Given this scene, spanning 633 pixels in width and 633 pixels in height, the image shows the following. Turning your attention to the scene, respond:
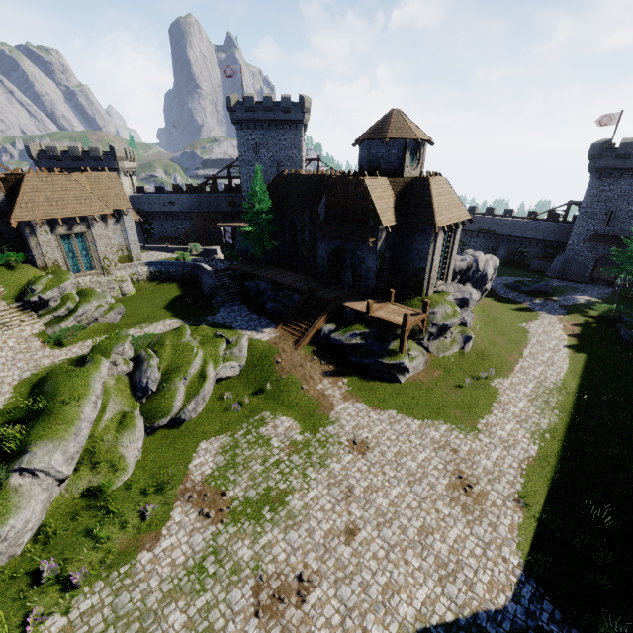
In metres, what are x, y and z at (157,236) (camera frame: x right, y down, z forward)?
(-26.94, -13.51, 53.72)

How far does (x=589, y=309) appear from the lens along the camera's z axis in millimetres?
34625

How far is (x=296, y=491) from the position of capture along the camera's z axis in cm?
1495

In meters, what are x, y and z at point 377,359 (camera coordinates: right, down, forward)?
(4.30, 3.04, 22.36)

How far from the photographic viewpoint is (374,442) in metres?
17.6

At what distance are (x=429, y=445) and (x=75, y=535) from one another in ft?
54.5

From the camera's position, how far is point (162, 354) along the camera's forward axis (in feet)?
68.2

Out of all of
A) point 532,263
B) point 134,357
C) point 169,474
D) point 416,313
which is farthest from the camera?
point 532,263

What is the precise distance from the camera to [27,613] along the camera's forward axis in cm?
1041

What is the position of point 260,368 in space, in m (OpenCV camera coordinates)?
(-3.93, 3.65, 22.25)

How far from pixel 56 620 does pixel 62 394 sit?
864cm

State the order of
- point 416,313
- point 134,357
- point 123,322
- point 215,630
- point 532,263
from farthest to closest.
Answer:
point 532,263, point 123,322, point 416,313, point 134,357, point 215,630

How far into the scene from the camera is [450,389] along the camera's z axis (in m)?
21.9

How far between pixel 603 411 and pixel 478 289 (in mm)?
13554

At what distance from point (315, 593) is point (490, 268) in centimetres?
2878

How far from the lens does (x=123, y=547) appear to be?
12625 millimetres

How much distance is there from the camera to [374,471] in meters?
15.9

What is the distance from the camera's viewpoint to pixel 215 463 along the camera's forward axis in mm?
16281

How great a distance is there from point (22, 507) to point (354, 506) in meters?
13.2

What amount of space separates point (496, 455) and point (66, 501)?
67.5 feet

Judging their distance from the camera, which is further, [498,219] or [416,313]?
[498,219]

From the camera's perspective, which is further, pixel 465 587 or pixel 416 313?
pixel 416 313

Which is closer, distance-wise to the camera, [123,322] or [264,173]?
[123,322]
